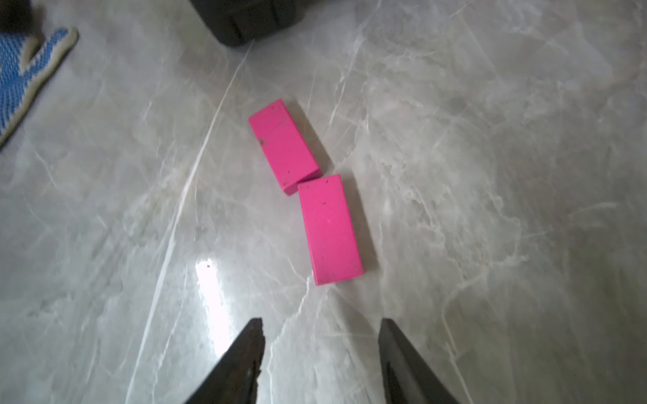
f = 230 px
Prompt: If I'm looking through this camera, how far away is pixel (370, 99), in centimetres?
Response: 17.2

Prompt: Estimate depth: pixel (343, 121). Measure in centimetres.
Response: 17.1

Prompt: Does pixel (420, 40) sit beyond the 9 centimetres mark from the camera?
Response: Yes

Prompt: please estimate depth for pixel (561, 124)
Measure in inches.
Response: 5.9

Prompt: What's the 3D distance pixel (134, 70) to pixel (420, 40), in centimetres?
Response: 25.4

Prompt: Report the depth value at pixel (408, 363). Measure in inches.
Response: 2.7

